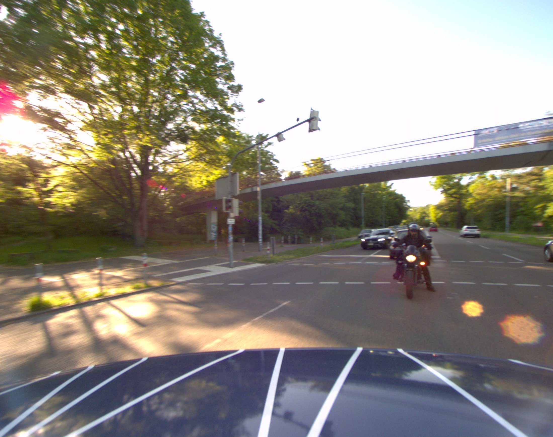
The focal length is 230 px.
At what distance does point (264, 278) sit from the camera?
8.23 metres

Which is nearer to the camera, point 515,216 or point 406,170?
point 406,170

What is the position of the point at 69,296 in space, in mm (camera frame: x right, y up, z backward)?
(-5768, -2206, -6446)

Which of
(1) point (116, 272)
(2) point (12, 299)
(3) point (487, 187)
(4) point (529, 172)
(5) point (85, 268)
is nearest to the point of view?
(2) point (12, 299)

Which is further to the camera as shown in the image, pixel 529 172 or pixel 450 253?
pixel 529 172

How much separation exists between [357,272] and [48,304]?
867 centimetres

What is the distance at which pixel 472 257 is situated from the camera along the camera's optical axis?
34.8 feet

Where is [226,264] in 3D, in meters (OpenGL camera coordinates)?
(-2.50, -2.34, -11.47)

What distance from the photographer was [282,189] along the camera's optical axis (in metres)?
20.8

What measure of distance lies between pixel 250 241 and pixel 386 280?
21.5 metres

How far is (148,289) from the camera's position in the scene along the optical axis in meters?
7.01

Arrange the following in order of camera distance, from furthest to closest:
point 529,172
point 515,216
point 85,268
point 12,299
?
point 515,216 → point 529,172 → point 85,268 → point 12,299

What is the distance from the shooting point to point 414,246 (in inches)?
220

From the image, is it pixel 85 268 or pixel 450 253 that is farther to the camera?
pixel 450 253

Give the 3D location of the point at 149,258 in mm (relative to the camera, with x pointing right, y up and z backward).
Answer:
(-7544, -2426, -13779)

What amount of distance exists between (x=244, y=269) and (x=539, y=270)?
10.9 metres

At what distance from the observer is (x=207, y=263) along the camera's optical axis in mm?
11801

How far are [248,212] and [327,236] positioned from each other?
37.4 ft

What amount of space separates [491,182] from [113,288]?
65.0 m

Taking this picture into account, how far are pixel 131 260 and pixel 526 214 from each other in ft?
156

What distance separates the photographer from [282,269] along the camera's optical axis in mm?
10257

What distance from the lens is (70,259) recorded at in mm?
12486

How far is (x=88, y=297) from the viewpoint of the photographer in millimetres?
6359
